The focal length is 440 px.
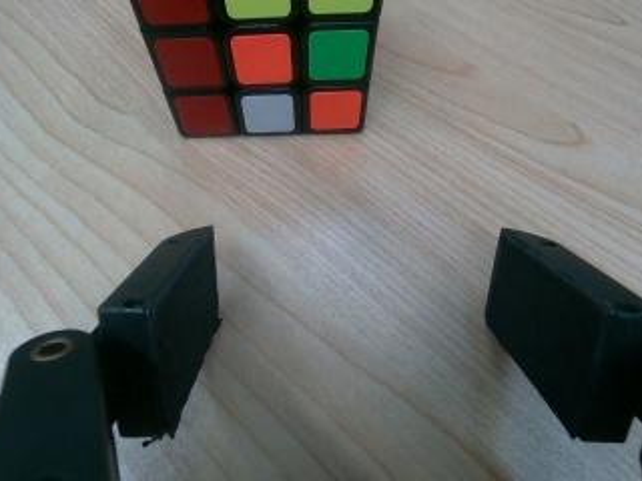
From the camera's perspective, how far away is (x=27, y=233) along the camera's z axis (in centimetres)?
11.5

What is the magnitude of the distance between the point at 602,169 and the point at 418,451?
0.097 metres

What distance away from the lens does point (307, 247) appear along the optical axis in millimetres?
114

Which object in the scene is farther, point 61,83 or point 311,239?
point 61,83

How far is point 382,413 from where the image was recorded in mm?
94

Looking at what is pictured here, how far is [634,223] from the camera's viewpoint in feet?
0.391

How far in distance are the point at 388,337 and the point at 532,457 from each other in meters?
0.038

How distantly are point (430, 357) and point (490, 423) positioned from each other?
18mm

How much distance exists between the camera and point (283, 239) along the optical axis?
0.377ft

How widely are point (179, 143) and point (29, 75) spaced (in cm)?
6.4

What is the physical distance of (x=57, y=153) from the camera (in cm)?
12.8

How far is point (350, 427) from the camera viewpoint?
3.65 inches

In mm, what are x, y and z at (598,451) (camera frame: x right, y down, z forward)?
(57, 43, 90)

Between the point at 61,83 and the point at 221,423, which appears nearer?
the point at 221,423

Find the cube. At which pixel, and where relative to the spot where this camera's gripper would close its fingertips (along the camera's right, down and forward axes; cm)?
(261, 61), offset (-1.9, -4.7, -1.6)

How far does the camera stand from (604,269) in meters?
0.112

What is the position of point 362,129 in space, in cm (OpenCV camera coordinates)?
(1.2, -3.3, 13.1)

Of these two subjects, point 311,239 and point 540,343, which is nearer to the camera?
point 540,343
